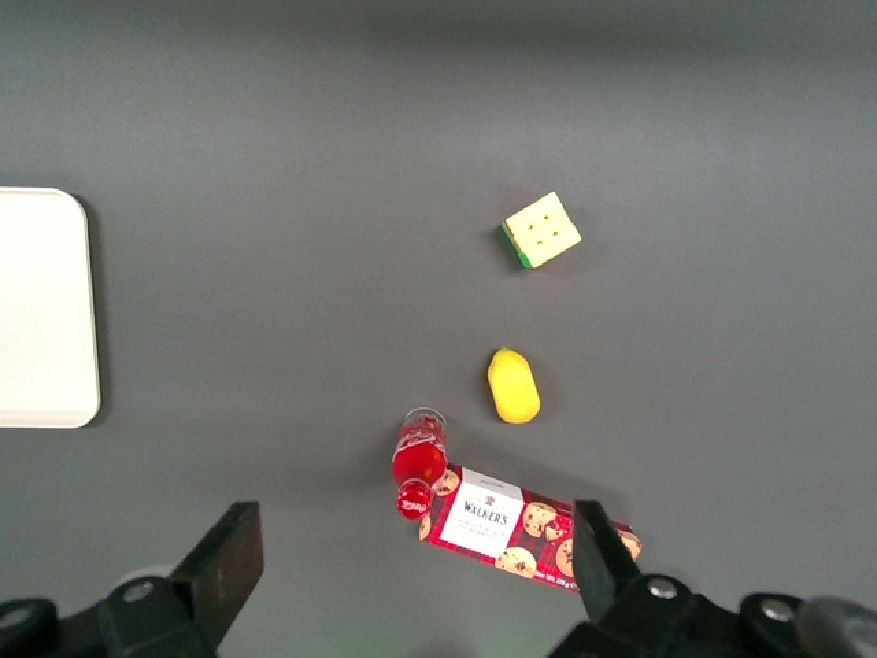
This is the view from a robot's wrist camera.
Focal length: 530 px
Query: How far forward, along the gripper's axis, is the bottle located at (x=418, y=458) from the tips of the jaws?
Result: To be level with the bottle located at (x=418, y=458), the gripper must still advance 31.7 cm.
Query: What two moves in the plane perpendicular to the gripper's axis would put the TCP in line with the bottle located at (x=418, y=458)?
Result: Aligning the claw with the bottle located at (x=418, y=458) in the gripper's frame takes 1.6 cm to the left and 10.6 cm down.
